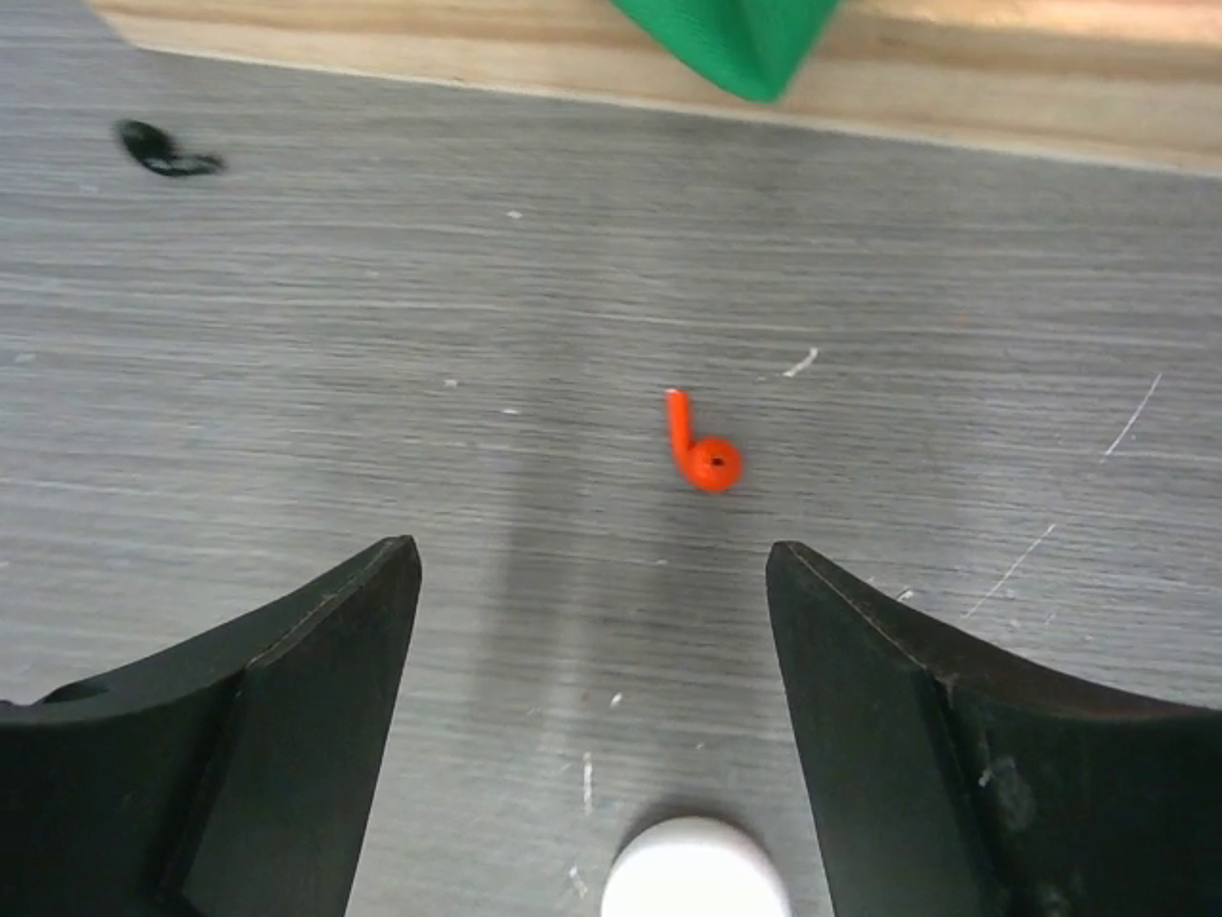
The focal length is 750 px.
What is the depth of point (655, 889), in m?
0.192
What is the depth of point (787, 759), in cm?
20.6
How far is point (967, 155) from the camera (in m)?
0.222
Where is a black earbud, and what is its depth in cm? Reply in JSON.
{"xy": [149, 144], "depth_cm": 24.9}
